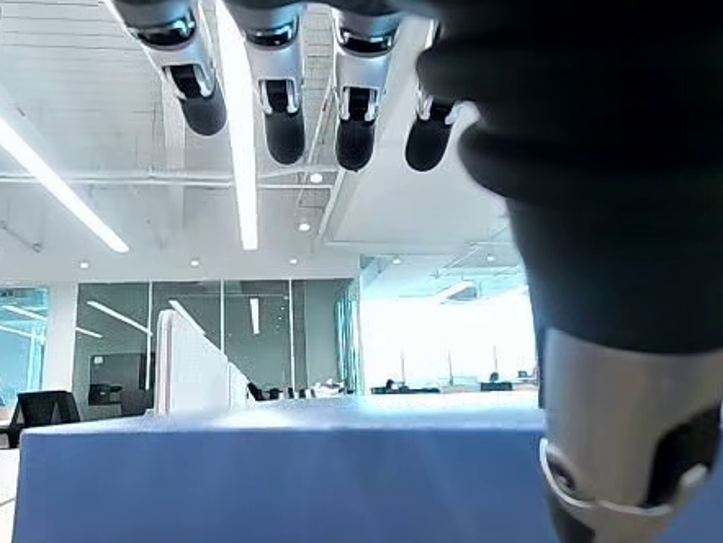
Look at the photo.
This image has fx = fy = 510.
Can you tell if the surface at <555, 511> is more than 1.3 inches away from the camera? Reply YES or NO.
YES

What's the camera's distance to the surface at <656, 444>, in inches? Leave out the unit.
2.5

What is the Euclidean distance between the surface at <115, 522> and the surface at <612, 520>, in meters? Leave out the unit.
0.118

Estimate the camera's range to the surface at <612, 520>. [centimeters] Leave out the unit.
7.4

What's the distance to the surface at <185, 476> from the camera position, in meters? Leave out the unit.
0.129

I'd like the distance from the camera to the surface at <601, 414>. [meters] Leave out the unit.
0.065

